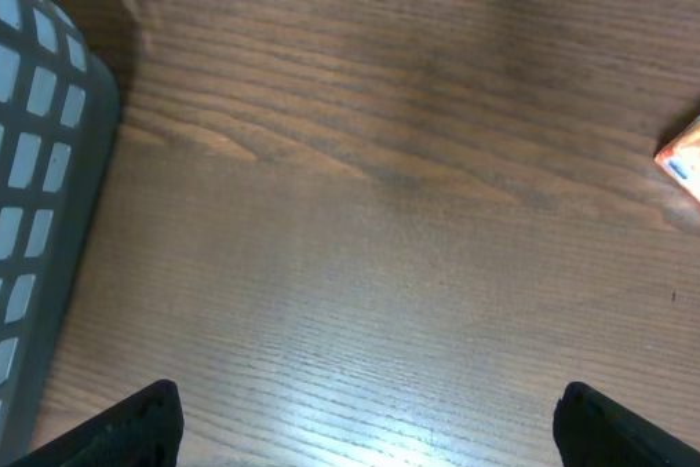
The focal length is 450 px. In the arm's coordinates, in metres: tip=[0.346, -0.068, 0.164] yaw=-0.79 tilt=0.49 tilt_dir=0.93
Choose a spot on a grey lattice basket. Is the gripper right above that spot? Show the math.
Grey lattice basket: at (18, 87)
Going straight down, the gripper lands at: (387, 313)
Error right in the picture ≈ -0.163 m
Error up in the picture ≈ 0.108 m
Picture right, in the arm's axes = (cos(yaw), sin(yaw)) = (cos(-0.79), sin(-0.79)) = (0.704, -0.710)
Picture up, in the arm's axes = (-sin(yaw), cos(yaw)) = (0.710, 0.704)
Move = error right * picture right + error up * picture up = -0.163 * (0.704, -0.710) + 0.108 * (0.710, 0.704) = (-0.038, 0.192) m
Target = tip + move = (0.346, -0.068) + (-0.038, 0.192) = (0.308, 0.124) m
Length of the move = sqrt((-0.038)^2 + 0.192^2) = 0.196 m
Lined up (within 0.02 m)? 0.196 >= 0.02, so no
